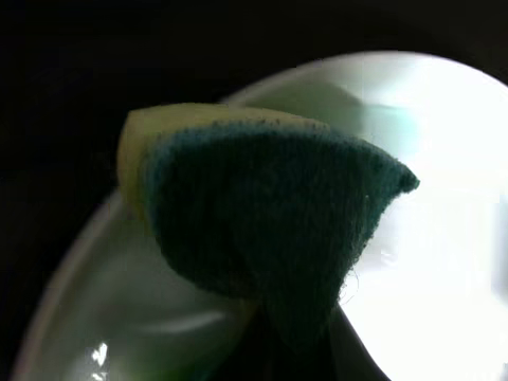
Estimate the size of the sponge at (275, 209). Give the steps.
Physical span ≈ 6.5 cm
Edges: (129, 115), (355, 262)
Apparent span = √((355 − 129)² + (262 − 115)²) = 270 px
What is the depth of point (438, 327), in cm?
13.0
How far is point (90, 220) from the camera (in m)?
0.09
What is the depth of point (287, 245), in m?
0.07
